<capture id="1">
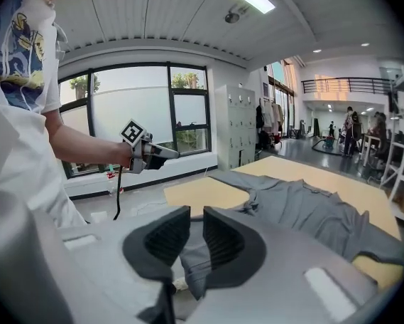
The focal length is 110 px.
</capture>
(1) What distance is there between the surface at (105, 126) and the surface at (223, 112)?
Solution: approx 243 centimeters
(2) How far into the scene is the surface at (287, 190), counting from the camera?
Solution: The depth is 41 centimeters.
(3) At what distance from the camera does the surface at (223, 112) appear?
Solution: 203 centimeters from the camera.
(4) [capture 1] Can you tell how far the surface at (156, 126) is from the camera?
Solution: Roughly 206 centimeters from the viewpoint.
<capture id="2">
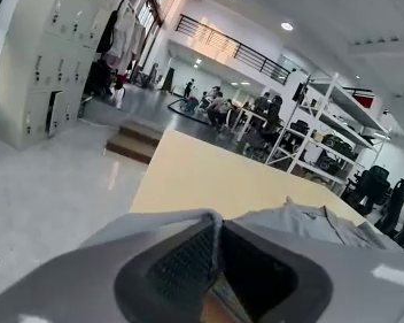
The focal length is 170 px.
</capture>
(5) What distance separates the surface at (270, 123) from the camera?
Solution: Close to 302 centimeters.
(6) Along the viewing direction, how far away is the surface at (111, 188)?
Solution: Looks like 137 centimeters.
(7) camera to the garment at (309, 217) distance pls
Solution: Around 45 centimeters.
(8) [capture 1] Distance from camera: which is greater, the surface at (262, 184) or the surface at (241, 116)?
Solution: That's the surface at (241, 116).
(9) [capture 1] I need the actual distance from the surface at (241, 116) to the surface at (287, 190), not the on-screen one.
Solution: Somewhere around 206 centimeters.
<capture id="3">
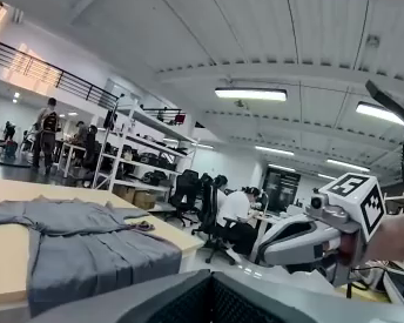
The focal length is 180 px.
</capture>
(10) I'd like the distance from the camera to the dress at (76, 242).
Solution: The dress at (76, 242) sits about 46 centimeters away.
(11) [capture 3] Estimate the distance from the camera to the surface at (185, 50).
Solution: I'd estimate 260 centimeters.
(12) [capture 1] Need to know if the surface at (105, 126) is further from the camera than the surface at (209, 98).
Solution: no
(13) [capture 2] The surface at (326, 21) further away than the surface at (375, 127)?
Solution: no
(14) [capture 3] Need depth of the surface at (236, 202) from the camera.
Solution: 234 centimeters or so.
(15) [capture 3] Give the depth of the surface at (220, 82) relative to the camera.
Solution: 328 centimeters or so.
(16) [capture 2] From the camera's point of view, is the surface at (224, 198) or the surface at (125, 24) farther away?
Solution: The surface at (125, 24).
